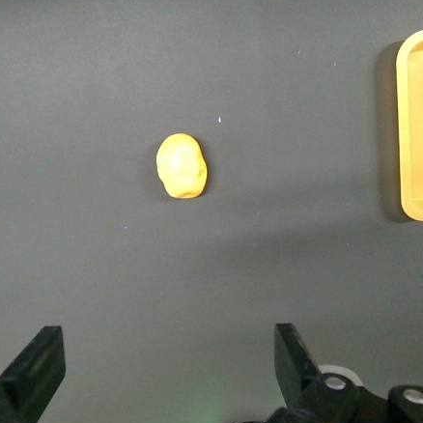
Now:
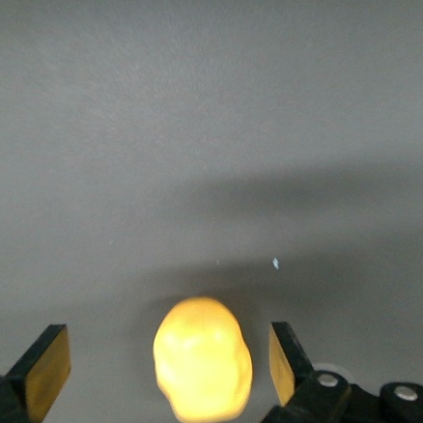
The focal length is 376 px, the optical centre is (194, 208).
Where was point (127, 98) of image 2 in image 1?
[141, 30]
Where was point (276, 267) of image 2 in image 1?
[219, 121]
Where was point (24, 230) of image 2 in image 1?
[85, 103]
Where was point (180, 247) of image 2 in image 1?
[169, 111]
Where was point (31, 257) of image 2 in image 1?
[89, 119]
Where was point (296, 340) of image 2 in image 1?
on the gripper
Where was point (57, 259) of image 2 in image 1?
[103, 119]
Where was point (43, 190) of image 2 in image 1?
[96, 81]
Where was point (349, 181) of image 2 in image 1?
[255, 74]
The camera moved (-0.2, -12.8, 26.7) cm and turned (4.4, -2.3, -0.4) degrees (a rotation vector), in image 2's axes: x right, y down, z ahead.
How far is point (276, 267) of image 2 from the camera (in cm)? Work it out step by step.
In image 1: (219, 121)
Lens distortion: small
Without the rotation = (219, 121) rotated by (-4.4, 2.3, 0.4) degrees = (234, 151)
Disparity in y = 151 - 267 = -116 px
Pixels from centre = 151 - 208 = -57 px
Depth = (focal length × move down - pixels from centre × move ahead) / disparity = (376 × (-12.8) - (-57) × 26.7) / (-116) = (-4812.8 - (-1521.9)) / (-116) = -3290.9 / (-116) = 28.4 cm
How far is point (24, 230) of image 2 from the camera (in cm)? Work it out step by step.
In image 1: (85, 103)
Lens distortion: small
Without the rotation = (85, 103) rotated by (-4.4, 2.3, 0.4) degrees = (104, 134)
Disparity in y = 134 - 230 = -96 px
Pixels from centre = 134 - 208 = -74 px
Depth = (focal length × move down - pixels from centre × move ahead) / disparity = (376 × (-12.8) - (-74) × 26.7) / (-96) = (-4812.8 - (-1975.8)) / (-96) = -2837 / (-96) = 29.6 cm
